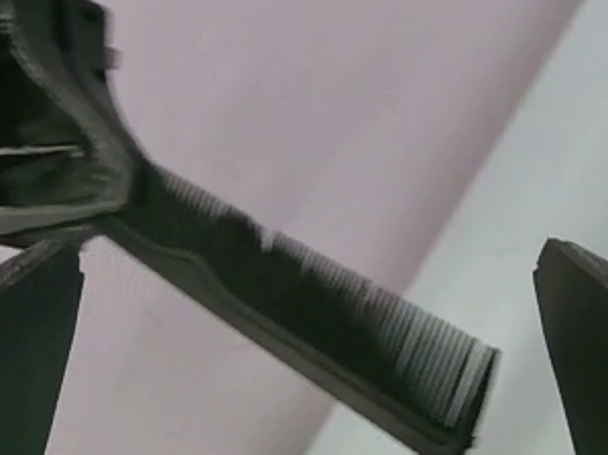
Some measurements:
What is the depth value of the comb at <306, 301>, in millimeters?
197
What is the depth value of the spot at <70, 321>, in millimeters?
147
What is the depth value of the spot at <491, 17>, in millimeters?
884
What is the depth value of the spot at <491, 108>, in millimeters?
917
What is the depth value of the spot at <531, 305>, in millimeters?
729
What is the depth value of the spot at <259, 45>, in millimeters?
812
